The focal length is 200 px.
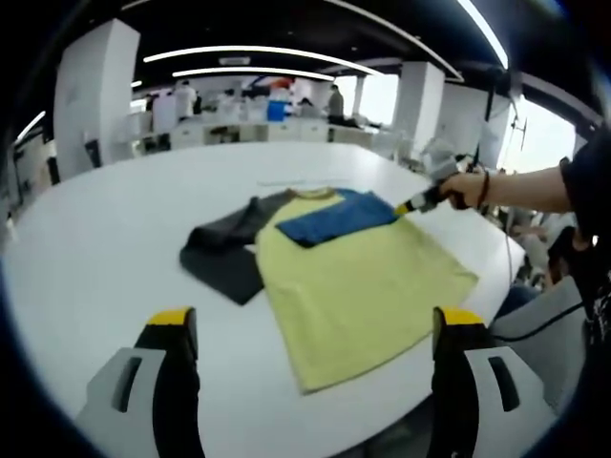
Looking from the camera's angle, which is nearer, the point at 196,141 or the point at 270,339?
the point at 270,339

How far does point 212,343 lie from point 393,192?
627mm

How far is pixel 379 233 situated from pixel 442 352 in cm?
35.3

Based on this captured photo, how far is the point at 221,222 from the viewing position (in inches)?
13.25

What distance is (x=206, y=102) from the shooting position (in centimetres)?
479.1

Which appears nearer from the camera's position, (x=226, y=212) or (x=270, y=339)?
(x=270, y=339)

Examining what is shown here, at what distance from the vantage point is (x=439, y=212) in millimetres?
546

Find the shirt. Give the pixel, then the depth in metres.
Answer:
[363,277], 0.297 metres

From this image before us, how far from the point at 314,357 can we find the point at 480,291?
1.092ft

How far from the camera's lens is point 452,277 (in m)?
0.308

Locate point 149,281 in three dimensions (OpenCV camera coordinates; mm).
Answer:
(-246, 86, 223)

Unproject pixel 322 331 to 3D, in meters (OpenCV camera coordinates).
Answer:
(0.011, 0.125, 0.214)

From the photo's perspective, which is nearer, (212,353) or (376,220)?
(212,353)

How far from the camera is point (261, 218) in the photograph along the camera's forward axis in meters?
0.387

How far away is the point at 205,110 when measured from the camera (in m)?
4.184

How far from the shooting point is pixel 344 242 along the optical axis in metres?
0.364

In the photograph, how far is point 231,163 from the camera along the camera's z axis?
690 mm

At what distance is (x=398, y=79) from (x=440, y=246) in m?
5.498
